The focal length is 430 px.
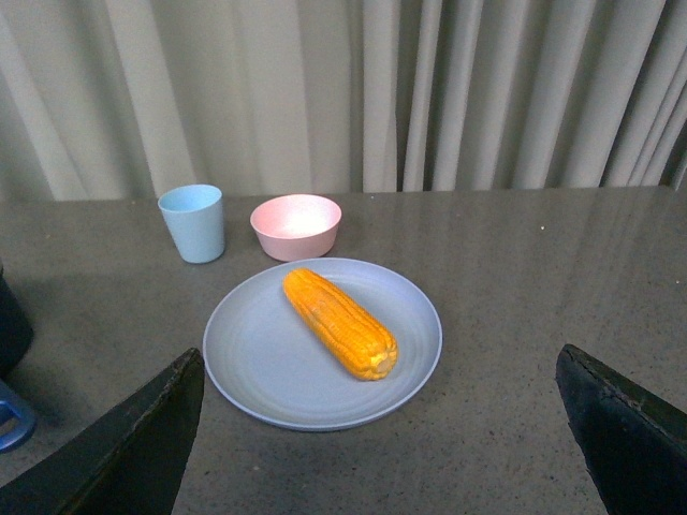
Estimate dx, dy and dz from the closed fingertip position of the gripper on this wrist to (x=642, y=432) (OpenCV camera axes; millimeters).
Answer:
(45, 7, -26)

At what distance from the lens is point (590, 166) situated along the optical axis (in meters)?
0.702

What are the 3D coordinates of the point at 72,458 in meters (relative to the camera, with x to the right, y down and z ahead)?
(-0.042, 0.030, 0.065)

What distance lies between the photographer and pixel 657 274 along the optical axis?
52.7 centimetres

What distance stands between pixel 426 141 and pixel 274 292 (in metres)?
0.382

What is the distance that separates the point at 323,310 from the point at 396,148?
1.225 ft

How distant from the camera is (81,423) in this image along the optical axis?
0.353 meters

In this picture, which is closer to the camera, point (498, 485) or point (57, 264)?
point (498, 485)

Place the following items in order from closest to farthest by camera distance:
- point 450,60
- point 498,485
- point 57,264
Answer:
point 498,485 < point 57,264 < point 450,60

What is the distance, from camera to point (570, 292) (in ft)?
1.629

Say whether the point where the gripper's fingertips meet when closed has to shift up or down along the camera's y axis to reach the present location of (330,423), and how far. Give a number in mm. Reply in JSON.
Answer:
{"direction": "down", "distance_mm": 106}

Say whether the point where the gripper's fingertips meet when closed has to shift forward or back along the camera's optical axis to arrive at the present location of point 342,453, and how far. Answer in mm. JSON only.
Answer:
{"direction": "forward", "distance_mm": 228}

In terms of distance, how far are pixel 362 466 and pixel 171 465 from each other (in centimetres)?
26.6

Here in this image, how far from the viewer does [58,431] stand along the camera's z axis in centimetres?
34.7

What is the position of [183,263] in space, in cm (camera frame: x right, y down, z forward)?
(-21.1, 0.1, 55.9)

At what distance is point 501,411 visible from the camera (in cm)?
35.8

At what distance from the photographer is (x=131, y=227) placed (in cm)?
64.1

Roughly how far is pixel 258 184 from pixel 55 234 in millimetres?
313

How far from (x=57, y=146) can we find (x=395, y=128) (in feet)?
1.769

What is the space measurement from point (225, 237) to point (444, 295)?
1.049 ft

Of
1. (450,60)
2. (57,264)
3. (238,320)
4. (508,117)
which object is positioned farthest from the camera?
(508,117)

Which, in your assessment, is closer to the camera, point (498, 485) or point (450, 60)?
point (498, 485)

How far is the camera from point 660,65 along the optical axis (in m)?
0.599

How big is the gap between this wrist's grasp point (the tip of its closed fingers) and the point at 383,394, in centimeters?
28.4

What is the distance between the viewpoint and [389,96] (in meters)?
0.618

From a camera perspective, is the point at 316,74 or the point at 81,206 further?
the point at 81,206

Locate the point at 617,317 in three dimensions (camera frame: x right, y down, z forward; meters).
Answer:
(0.297, 0.059, 0.460)
